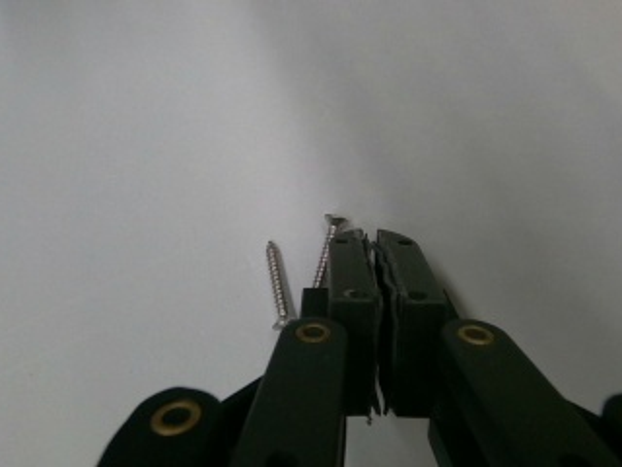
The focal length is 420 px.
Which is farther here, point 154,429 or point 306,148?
point 306,148

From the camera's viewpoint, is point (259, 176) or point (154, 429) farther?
point (259, 176)

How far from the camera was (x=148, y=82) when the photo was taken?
0.140 m

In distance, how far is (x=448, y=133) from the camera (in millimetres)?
122

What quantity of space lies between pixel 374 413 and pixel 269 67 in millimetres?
107

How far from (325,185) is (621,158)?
8.3cm

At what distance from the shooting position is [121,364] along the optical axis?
0.365 feet

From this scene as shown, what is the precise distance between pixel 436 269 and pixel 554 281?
1.18 inches

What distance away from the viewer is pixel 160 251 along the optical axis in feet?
0.395

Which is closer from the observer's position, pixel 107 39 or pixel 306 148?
pixel 306 148

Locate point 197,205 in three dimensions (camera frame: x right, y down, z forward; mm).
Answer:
(-33, -8, 124)

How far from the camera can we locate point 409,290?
0.073m

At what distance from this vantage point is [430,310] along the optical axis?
70 millimetres

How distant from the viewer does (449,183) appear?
11.7 centimetres

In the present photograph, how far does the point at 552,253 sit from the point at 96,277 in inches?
4.89

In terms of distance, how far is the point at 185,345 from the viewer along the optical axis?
0.111 metres

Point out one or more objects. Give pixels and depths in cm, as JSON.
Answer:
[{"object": "white table", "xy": [107, 146], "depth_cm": 13.4}]

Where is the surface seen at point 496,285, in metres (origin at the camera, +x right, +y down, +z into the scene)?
(0.048, 0.013, 0.107)
